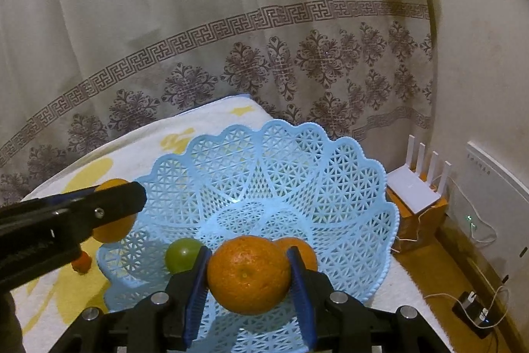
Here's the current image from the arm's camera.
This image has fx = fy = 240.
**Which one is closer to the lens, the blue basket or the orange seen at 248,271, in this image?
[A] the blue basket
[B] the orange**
B

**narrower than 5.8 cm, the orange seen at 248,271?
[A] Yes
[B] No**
A

